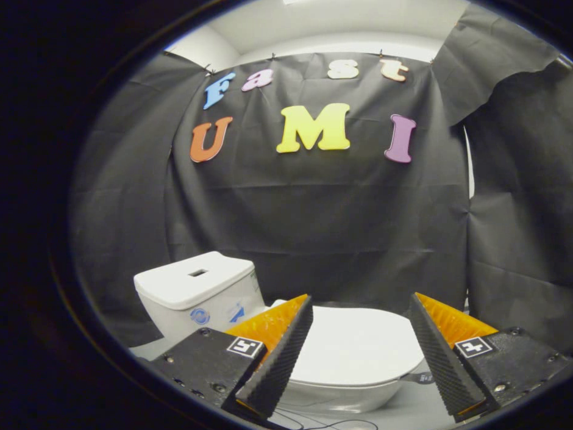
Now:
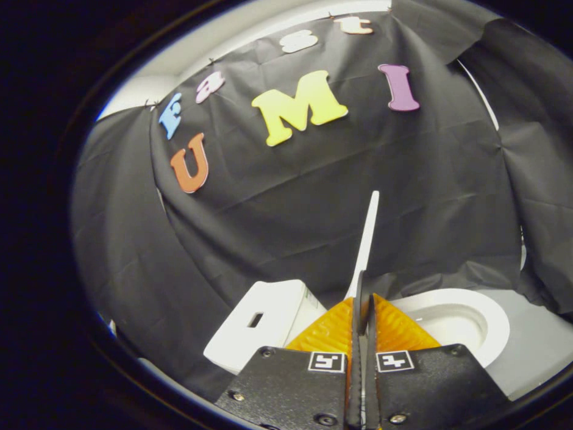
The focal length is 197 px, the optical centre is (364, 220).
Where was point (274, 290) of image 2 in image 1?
[225, 261]
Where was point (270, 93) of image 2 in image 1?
[299, 108]
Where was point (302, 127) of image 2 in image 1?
[308, 146]
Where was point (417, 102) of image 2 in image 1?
[409, 157]
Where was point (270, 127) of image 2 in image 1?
[285, 136]
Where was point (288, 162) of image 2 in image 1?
[285, 170]
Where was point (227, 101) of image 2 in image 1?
[264, 100]
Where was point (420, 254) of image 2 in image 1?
[363, 290]
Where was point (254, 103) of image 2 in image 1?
[283, 112]
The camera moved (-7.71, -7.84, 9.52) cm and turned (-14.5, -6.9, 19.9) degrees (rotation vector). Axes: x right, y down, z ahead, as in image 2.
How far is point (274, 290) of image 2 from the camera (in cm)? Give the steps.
In image 1: (225, 261)
Lens distortion: too large to triangulate
Estimated depth ≈ 48.3 cm
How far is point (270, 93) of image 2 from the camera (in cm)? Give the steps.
In image 1: (299, 108)
Lens distortion: too large to triangulate
Estimated depth ≈ 64.4 cm
